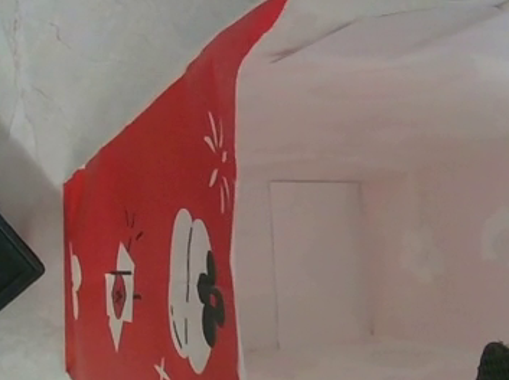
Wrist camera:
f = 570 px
**Question:** How far is the open red-and-white gift bag at (391, 246) from the end of the gripper fingers (centimeters)?
**Answer:** 31.5

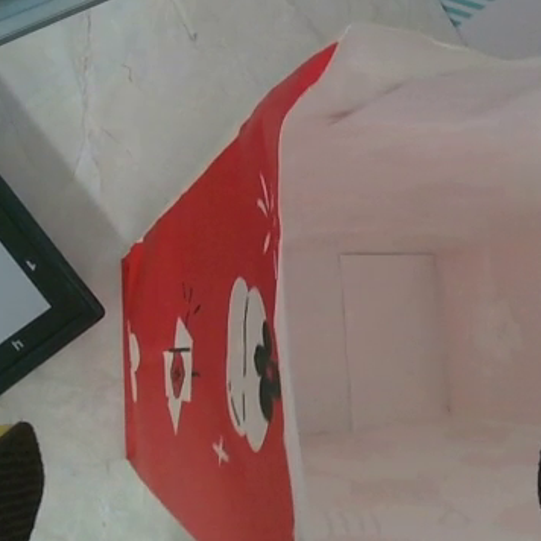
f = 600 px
**Question:** How far is the red-and-white strawberry-print paper bag at (417, 324) from the end of the gripper fingers (centimeters)?
**Answer:** 31.6

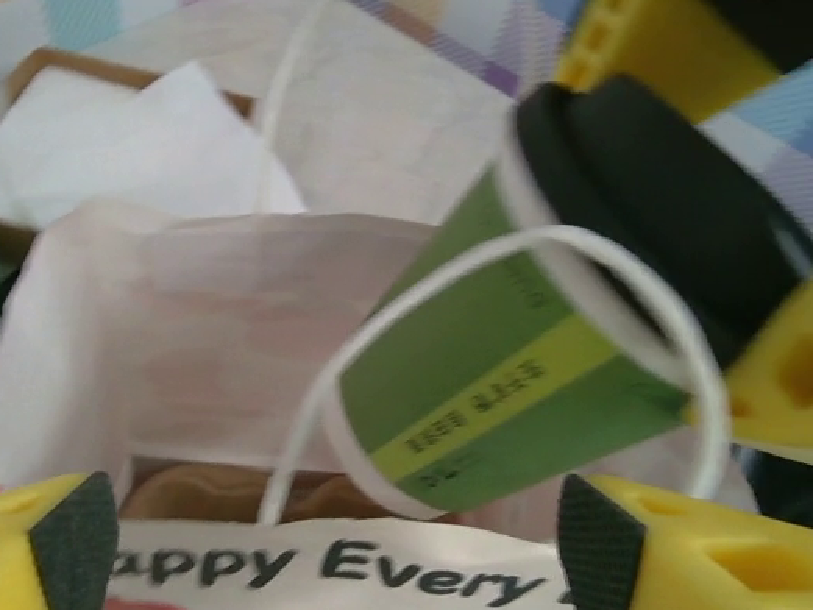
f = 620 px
**Question:** How far is the paper bag at (155, 320) from the end of the gripper fingers (centimeters)?
**Answer:** 18.9

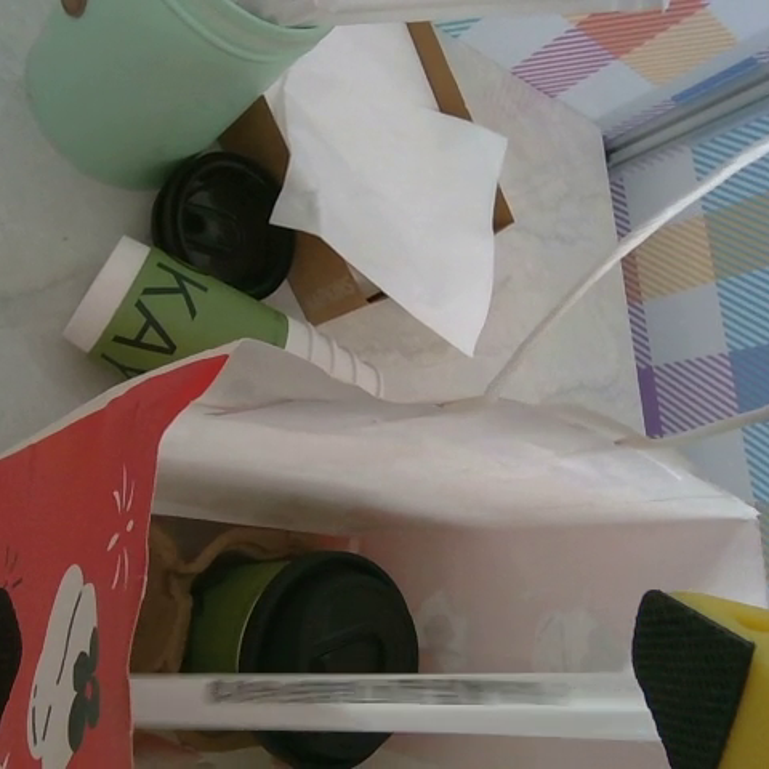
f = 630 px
**Question:** How far is the takeout coffee at (321, 640) from the end of the gripper fingers (centimeters)?
**Answer:** 17.4

